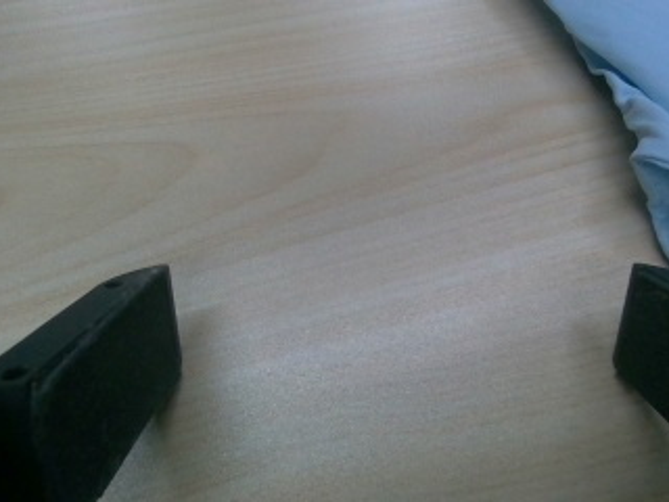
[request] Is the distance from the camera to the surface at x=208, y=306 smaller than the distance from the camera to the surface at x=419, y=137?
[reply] yes
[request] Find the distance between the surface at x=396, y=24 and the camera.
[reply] Depth: 5.8 in.
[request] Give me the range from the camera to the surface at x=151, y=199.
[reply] Looks like 4.7 in.
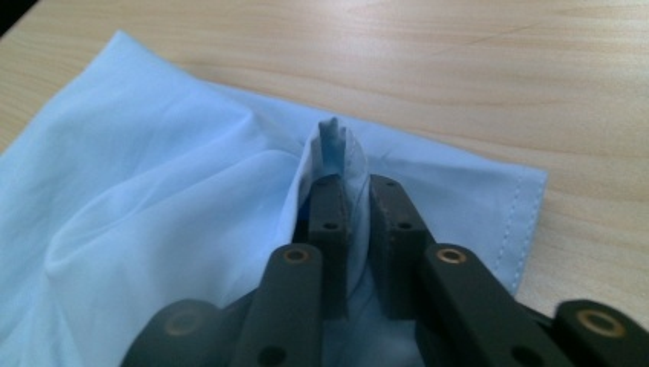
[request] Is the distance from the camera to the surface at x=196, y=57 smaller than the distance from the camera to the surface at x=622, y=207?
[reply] no
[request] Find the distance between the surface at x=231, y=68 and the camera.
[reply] Depth: 7.8 in.
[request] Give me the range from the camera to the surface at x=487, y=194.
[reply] Looks like 3.8 in.
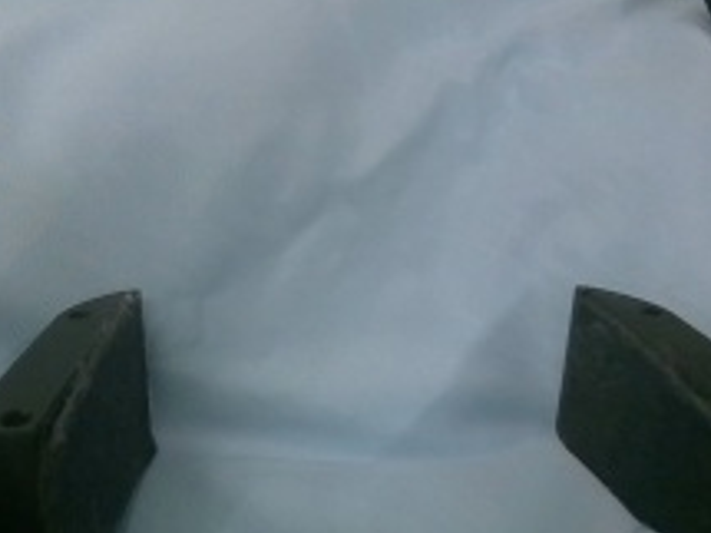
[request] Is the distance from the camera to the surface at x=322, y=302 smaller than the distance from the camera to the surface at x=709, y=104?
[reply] yes
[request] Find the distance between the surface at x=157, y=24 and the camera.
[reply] Depth: 4.9 in.
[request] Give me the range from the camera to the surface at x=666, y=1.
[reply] Looks like 7.0 in.
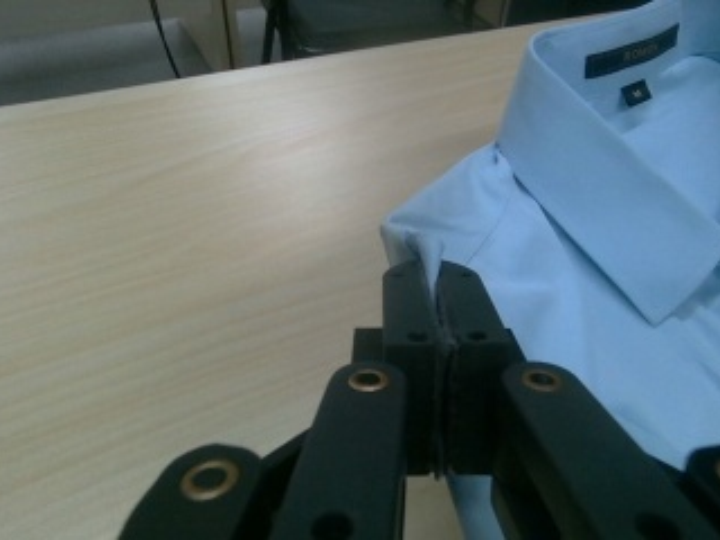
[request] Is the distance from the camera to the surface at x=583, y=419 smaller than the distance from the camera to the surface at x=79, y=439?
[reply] yes
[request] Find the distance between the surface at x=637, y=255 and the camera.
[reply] Depth: 8.1 in.
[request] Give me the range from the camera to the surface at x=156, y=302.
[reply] Looks like 9.7 in.
